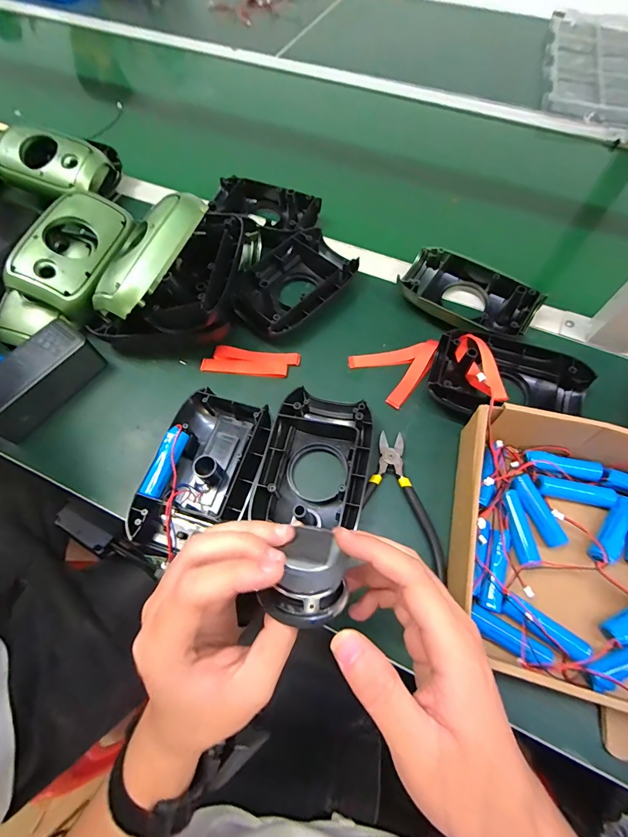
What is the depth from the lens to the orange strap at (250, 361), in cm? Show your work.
Opposite edges: (206, 358), (298, 366)
Real size parallel to the image plane: about 10.9 cm
Size in the image = sqrt((298 - 206)^2 + (366 - 358)^2) = 92 px
Focal length: about 380 px
Depth = focal length * real size / size in the image = 380 * 10.9 / 92 = 45.0 cm
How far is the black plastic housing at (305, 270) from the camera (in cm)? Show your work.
Opposite edges: (244, 323), (333, 250)
Real size parallel to the image plane: about 14.4 cm
Size in the image = sqrt((333 - 244)^2 + (323 - 250)^2) = 115 px
Depth = focal length * real size / size in the image = 380 * 14.4 / 115 = 47.6 cm
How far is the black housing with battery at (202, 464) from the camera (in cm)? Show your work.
Opposite edges: (239, 402), (157, 567)
Real size parallel to the image plane: about 17.7 cm
Size in the image = sqrt((239 - 157)^2 + (567 - 402)^2) = 184 px
Depth = focal length * real size / size in the image = 380 * 17.7 / 184 = 36.6 cm
